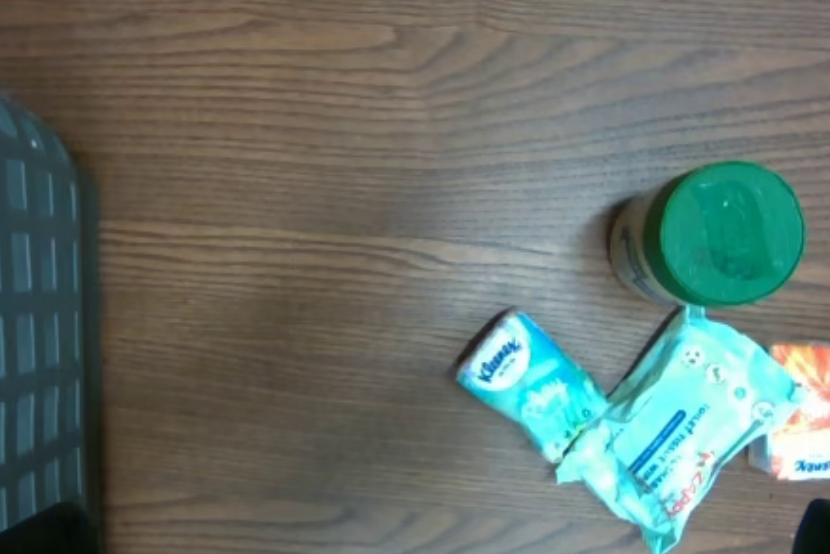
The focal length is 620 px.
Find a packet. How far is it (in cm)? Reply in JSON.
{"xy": [705, 395], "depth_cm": 33.1}
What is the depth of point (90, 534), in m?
0.091
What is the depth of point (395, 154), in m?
0.359
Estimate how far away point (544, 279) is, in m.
0.360
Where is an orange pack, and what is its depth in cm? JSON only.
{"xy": [813, 450], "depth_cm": 33.1}
